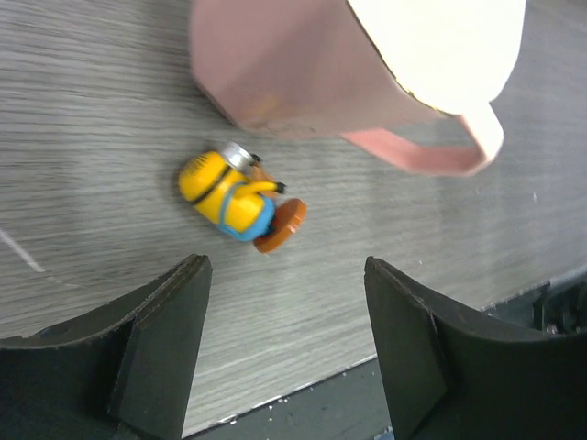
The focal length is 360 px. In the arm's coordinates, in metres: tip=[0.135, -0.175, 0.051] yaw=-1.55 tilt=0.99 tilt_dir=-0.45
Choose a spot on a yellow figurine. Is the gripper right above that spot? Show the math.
Yellow figurine: at (235, 199)
Going straight down, the gripper lands at: (241, 255)
Offset right in the picture ≈ -0.017 m
Offset up in the picture ≈ 0.027 m
Picture right, in the arm's axes = (cos(yaw), sin(yaw)) = (cos(-1.55), sin(-1.55)) = (0.021, -1.000)
Picture up, in the arm's axes = (-sin(yaw), cos(yaw)) = (1.000, 0.021)
Move = offset right × picture right + offset up × picture up = -0.017 × (0.021, -1.000) + 0.027 × (1.000, 0.021) = (0.027, 0.018) m
Goal = tip + move = (0.135, -0.175) + (0.027, 0.018) = (0.162, -0.157) m
Distance to move = √(0.027² + 0.018²) = 0.032 m
Lined up (within 0.02 m)? 0.032 ≥ 0.02, so no
